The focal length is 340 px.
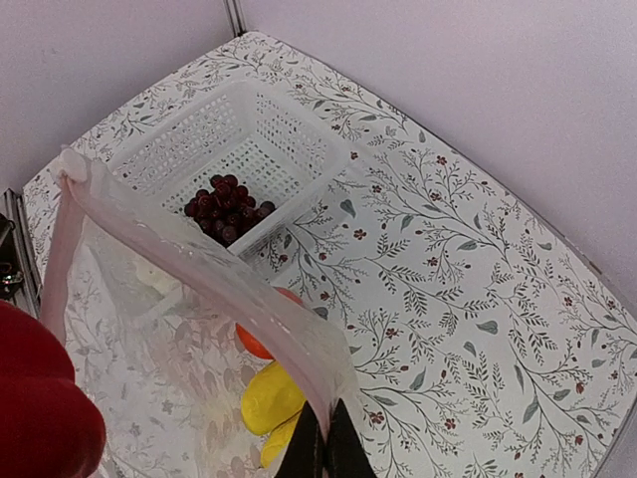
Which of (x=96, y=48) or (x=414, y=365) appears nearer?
(x=414, y=365)

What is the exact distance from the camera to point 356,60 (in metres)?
0.583

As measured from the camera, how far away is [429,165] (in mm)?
515

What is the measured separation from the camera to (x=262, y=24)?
721 mm

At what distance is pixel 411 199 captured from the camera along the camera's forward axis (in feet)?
1.602

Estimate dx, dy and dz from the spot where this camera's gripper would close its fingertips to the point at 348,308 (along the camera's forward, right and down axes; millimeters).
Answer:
(327, 35, 37)

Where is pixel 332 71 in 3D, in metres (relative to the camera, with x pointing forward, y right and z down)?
(0.644, 0.027, -0.342)

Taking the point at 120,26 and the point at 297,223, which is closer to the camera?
the point at 297,223

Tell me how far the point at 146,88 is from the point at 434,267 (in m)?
0.785

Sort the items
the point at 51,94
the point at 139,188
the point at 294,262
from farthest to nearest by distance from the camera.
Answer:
the point at 51,94 > the point at 139,188 > the point at 294,262

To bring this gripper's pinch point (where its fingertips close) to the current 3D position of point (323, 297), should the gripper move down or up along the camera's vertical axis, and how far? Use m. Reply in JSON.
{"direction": "down", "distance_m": 0.025}

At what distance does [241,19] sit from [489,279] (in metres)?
0.843

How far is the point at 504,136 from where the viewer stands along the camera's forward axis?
1.470 ft

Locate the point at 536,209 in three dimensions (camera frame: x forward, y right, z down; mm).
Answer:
(476, 355, -45)

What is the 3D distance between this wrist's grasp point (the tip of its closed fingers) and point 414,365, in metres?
0.326

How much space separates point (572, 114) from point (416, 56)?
25.8 cm

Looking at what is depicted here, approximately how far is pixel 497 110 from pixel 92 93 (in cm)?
83.4

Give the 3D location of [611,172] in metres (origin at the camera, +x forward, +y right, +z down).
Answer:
(0.326, 0.384, -0.084)

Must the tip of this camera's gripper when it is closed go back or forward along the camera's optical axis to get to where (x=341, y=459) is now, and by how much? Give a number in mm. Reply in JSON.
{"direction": "back", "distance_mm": 32}

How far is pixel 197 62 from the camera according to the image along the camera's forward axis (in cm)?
70.7

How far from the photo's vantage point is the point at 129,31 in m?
0.592

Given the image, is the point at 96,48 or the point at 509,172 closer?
the point at 509,172

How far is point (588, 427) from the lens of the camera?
0.310m

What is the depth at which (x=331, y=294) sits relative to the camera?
0.431 metres

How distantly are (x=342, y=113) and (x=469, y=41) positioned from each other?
262mm

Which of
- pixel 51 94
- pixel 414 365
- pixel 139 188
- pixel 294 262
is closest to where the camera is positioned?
pixel 414 365

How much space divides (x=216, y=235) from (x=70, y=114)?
57.3cm
